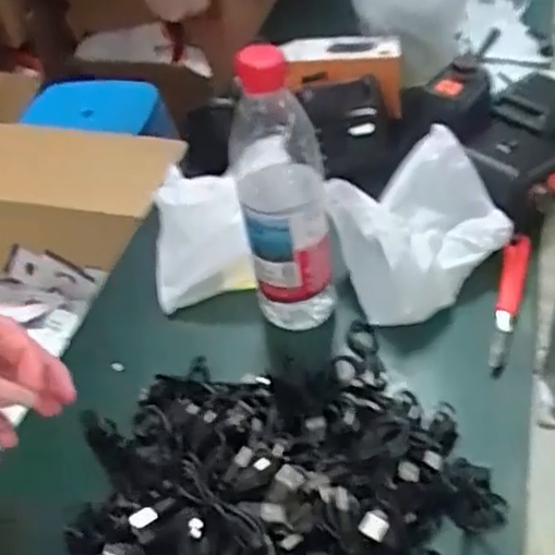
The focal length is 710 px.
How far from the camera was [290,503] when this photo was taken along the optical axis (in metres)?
0.419

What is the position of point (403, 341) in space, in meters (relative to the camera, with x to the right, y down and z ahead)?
(0.109, 0.056, 0.596)

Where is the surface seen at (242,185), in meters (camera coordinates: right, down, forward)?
(-0.025, -0.070, 0.596)

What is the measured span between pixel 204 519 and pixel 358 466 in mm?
101

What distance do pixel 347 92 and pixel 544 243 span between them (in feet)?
0.783

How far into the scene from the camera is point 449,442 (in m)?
0.506

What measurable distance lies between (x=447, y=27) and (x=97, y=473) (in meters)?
0.697

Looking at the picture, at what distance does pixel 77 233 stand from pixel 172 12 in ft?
1.583

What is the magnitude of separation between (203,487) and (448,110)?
428 mm

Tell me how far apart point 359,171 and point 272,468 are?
1.302 ft

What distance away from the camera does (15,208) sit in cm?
91.1

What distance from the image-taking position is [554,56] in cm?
93.0

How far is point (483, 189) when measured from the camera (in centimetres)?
64.7

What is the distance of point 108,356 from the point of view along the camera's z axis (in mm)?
634

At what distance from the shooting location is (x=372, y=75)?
2.447 ft

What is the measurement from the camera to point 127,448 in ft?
1.721

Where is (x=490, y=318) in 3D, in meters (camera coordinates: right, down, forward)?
(0.179, 0.036, 0.580)

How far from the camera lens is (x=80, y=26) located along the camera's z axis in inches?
83.73
